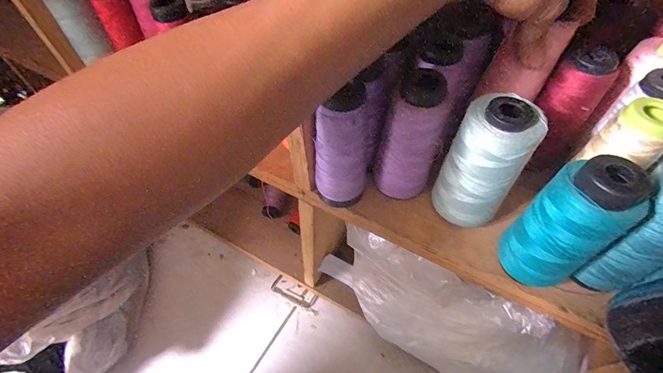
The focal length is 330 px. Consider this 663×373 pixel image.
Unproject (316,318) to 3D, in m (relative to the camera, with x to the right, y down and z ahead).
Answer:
(-0.026, 0.236, 0.591)

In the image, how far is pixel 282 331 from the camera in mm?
579

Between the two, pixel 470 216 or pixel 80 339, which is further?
pixel 80 339

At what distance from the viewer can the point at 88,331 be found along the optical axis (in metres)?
0.472

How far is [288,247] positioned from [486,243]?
1.327 ft

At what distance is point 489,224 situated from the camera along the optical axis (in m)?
0.291

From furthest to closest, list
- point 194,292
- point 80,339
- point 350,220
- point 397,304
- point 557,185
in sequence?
point 194,292, point 80,339, point 397,304, point 350,220, point 557,185

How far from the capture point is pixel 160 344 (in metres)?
0.576

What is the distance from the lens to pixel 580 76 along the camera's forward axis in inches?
9.87

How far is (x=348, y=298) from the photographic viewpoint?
56.6cm

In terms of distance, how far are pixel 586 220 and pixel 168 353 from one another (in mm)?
629

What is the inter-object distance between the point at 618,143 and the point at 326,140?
19.6 centimetres

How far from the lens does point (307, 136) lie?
26.3 cm

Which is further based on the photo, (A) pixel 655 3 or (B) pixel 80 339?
(B) pixel 80 339

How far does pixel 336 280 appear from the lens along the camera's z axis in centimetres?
57.4

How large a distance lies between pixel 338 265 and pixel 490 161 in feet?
1.274

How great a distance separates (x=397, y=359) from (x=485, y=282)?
0.349 metres

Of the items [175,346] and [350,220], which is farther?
[175,346]

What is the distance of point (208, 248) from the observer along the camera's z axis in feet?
2.215

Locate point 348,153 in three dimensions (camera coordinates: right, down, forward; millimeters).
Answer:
(13, -26, 255)

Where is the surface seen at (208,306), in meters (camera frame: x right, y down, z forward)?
(-0.230, 0.224, 0.616)

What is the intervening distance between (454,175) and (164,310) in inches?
23.41

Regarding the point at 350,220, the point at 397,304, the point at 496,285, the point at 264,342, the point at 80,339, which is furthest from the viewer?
the point at 264,342
